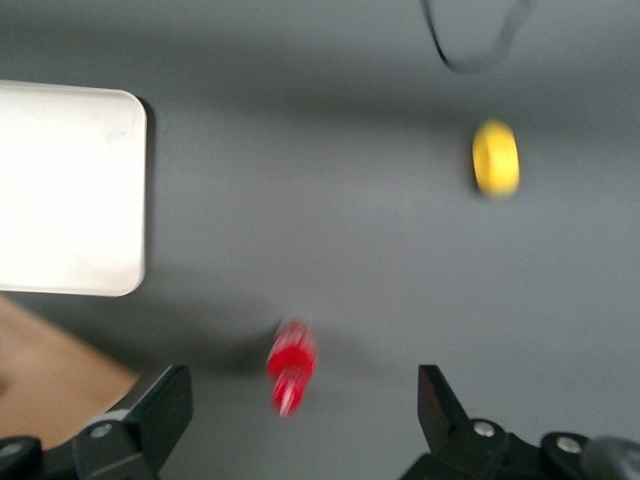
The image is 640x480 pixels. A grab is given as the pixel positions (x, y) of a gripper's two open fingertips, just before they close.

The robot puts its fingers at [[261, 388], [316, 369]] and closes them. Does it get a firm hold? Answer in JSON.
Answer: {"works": true}

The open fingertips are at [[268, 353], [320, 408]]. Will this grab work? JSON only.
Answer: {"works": true}

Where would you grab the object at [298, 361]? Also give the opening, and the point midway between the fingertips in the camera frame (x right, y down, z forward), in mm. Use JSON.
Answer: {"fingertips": [[266, 376], [317, 381]], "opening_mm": 50, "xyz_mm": [-32, 135, 374]}

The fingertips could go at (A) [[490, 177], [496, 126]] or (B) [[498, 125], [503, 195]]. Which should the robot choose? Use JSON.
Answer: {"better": "B", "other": "finger_hits_object"}

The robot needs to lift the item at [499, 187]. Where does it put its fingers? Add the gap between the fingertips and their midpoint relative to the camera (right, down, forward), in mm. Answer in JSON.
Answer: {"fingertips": [[467, 155], [521, 169]], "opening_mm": 75, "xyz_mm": [220, -101, 497]}

